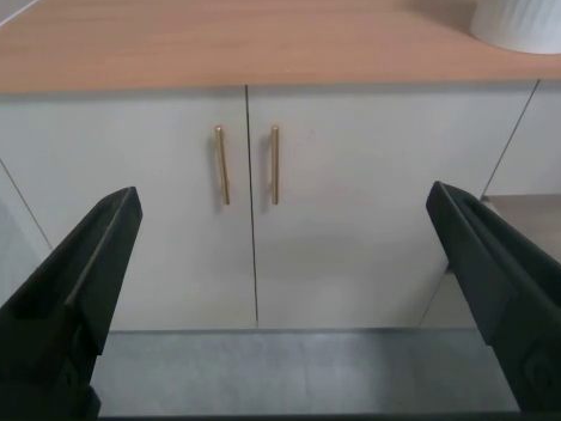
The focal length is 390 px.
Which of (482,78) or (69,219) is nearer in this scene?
(482,78)

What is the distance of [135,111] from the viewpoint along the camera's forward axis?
0.546m

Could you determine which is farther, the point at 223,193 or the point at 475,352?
the point at 475,352

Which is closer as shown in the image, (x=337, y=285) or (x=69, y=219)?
(x=69, y=219)

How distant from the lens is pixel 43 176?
2.008 feet

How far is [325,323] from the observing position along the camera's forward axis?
38.56 inches

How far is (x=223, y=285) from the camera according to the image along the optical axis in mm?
844

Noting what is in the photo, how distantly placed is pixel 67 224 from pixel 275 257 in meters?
0.405

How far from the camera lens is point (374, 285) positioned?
87.2cm

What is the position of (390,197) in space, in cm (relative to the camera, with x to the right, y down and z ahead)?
(19.4, -2.1, 69.2)

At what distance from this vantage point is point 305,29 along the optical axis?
68.9 centimetres

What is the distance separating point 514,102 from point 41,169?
0.740 meters

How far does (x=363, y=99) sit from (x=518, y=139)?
27.3 cm

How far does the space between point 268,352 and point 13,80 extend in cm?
85.2

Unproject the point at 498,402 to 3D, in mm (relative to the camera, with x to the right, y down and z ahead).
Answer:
(544, 481, 968)

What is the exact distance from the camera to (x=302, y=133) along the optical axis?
0.589 meters

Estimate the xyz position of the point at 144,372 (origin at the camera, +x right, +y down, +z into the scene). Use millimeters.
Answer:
(-360, 430, 984)

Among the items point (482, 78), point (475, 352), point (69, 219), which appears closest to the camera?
point (482, 78)

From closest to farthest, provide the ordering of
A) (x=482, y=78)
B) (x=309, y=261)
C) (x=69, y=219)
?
1. (x=482, y=78)
2. (x=69, y=219)
3. (x=309, y=261)

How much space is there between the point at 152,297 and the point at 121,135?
428 mm

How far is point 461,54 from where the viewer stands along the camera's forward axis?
1.952ft

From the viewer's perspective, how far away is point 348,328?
1004mm

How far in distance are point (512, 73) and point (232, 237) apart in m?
0.520
